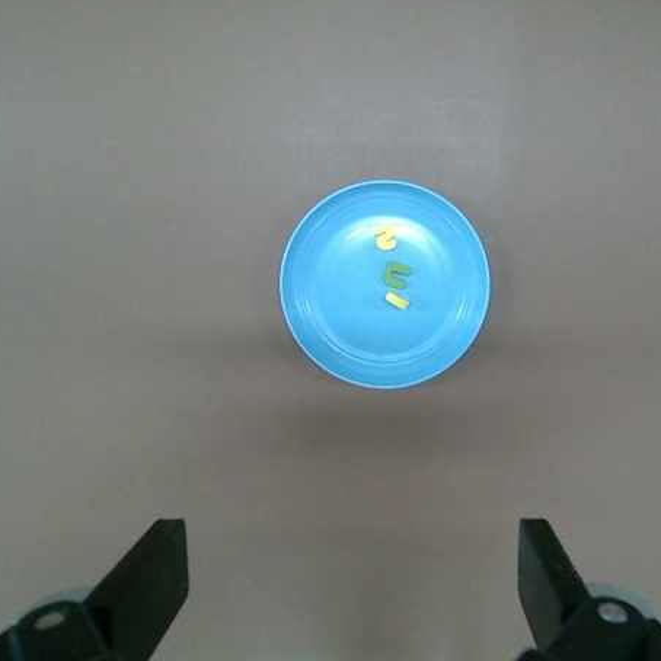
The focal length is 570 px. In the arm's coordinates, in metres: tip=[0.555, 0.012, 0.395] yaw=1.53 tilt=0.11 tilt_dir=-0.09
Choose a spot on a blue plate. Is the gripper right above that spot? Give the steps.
Blue plate: pixel (341, 321)
Spot straight below the gripper: (382, 303)
Offset right in the image ~ -0.039 m
Offset up in the image ~ -0.017 m
Image right, in the arm's axes = (cos(yaw), sin(yaw)) = (cos(1.53), sin(1.53)) = (0.041, 0.999)
Image up, in the arm's axes = (-sin(yaw), cos(yaw)) = (-0.999, 0.041)
Move = offset right * image right + offset up * image up = -0.039 * (0.041, 0.999) + (-0.017) * (-0.999, 0.041) = (0.015, -0.040) m
Goal = tip + move = (0.555, 0.012) + (0.015, -0.040) = (0.570, -0.028) m
Length of the move = sqrt(0.015**2 + (-0.040)**2) = 0.043 m
Lined up (within 0.02 m)? 0.043 >= 0.02, so no
